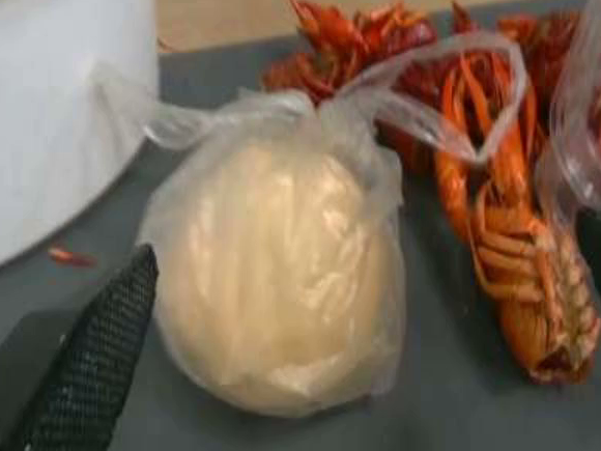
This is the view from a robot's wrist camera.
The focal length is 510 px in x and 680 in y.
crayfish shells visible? Yes
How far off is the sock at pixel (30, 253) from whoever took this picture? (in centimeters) Sock not found
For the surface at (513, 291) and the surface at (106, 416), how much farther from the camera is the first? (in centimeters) Approx. 6.3 centimetres
